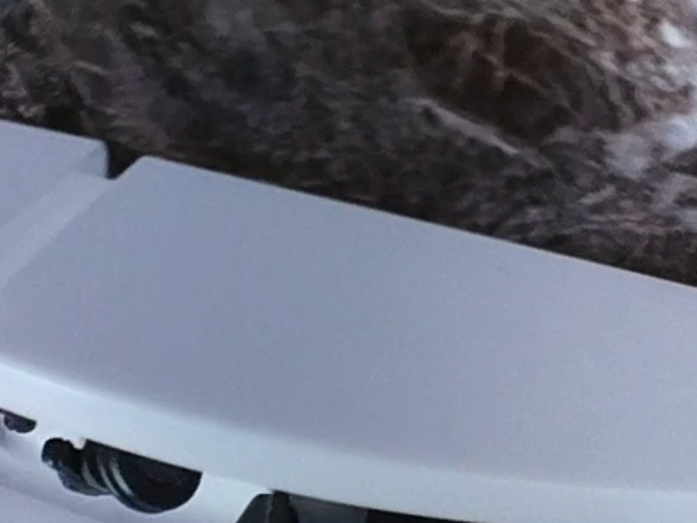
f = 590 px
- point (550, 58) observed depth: 62 mm
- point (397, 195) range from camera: 72 mm
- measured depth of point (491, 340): 51 mm
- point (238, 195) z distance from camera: 66 mm
